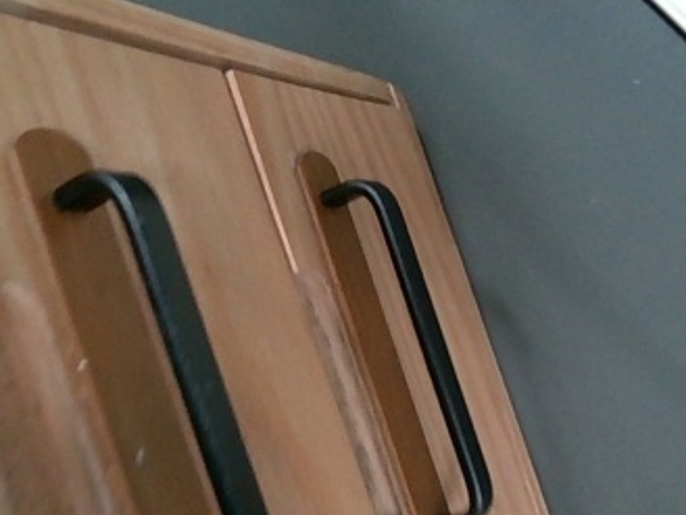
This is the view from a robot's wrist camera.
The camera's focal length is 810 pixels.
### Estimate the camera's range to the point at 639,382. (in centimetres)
Approx. 41.4cm

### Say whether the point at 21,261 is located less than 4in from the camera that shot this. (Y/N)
N

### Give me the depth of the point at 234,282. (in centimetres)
Approx. 28.3cm

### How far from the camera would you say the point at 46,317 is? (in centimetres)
Approx. 21.4cm

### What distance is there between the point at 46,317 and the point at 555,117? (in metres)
Approx. 0.302m

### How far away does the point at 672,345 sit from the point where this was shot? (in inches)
Approx. 15.9in

